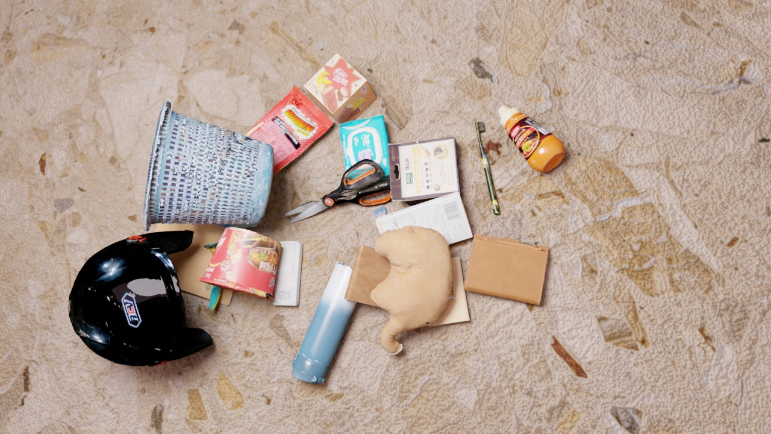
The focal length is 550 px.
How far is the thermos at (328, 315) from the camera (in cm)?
99.6
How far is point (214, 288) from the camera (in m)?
1.06
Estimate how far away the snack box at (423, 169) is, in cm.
102.5
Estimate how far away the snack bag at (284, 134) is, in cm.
111.7
